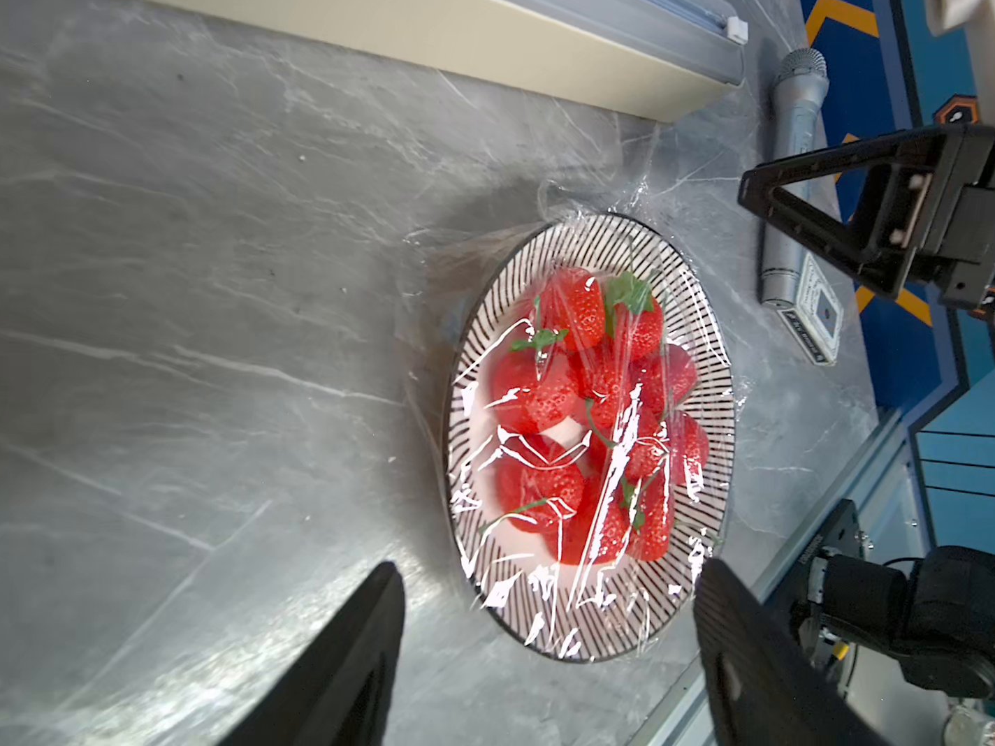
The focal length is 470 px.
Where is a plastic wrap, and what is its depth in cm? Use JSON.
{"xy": [570, 371], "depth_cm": 21.5}
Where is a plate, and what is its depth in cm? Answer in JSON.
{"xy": [584, 613], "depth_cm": 21.5}
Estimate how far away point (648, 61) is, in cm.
25.2
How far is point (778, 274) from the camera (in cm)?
39.4
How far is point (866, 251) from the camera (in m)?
0.201
